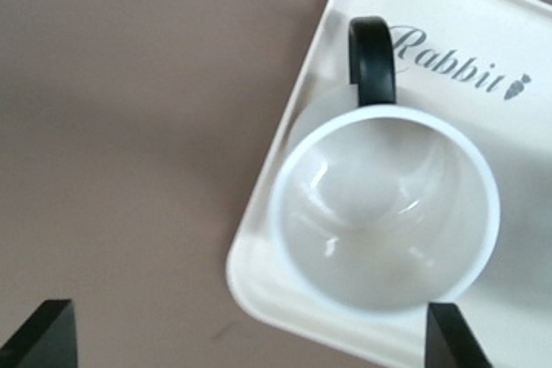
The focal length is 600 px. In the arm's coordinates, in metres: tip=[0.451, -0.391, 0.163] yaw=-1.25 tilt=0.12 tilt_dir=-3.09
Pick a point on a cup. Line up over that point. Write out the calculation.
Cup: at (389, 210)
Going straight down, the gripper lands at: (269, 218)
Gap right in the image ≈ 0.061 m
Gap up in the image ≈ -0.028 m
Image right, in the arm's axes = (cos(yaw), sin(yaw)) = (cos(-1.25), sin(-1.25)) = (0.315, -0.949)
Image up, in the arm's axes = (-sin(yaw), cos(yaw)) = (0.949, 0.315)
Move = gap right · image right + gap up · image up = 0.061 · (0.315, -0.949) + (-0.028) · (0.949, 0.315) = (-0.007, -0.067) m
New position = tip + move = (0.451, -0.391) + (-0.007, -0.067) = (0.444, -0.458) m
Length of the move = √((-0.007)² + (-0.067)²) = 0.067 m
Lined up before moving (within 0.02 m)? 0.067 ≥ 0.02, so no
